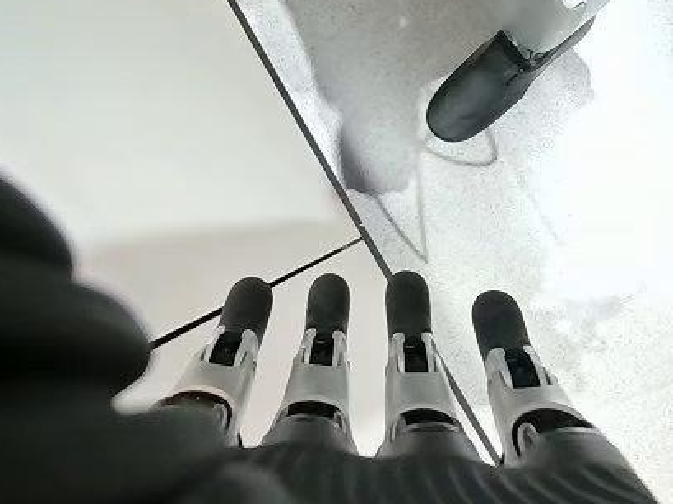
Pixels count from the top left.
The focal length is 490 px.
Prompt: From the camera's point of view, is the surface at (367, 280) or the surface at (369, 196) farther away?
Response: the surface at (369, 196)

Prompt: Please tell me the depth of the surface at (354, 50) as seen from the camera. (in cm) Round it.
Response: 59 cm

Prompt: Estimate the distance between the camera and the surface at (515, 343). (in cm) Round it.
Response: 11 cm

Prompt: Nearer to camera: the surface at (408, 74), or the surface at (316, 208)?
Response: the surface at (316, 208)

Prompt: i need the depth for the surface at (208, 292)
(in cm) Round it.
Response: 27 cm

